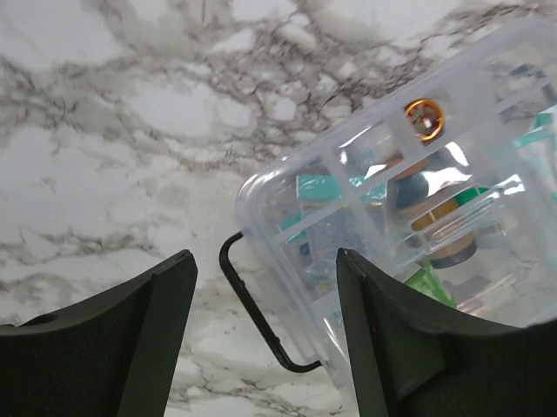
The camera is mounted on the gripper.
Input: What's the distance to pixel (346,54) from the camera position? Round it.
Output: about 12 in
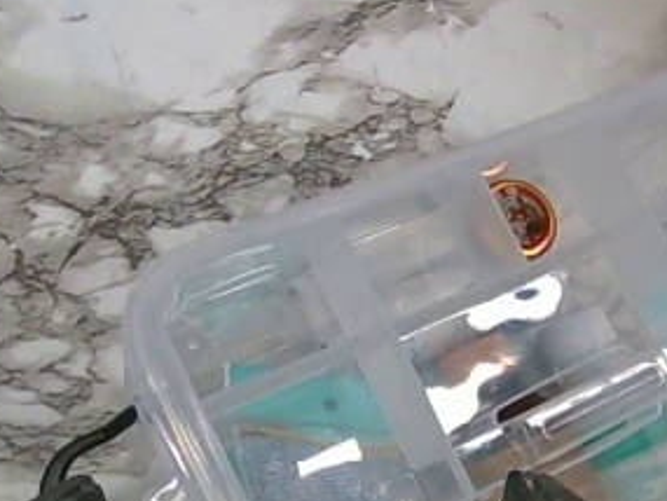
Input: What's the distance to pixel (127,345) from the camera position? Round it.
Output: about 9 in
